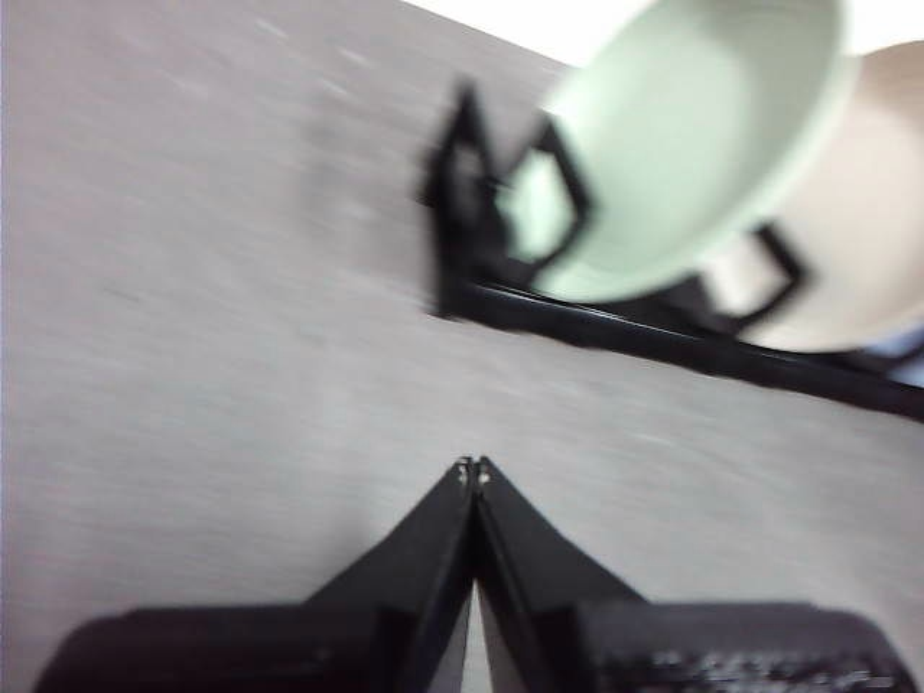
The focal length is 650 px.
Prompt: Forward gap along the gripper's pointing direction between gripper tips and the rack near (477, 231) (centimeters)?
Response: 18.2 centimeters

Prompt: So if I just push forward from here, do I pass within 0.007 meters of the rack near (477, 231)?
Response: no

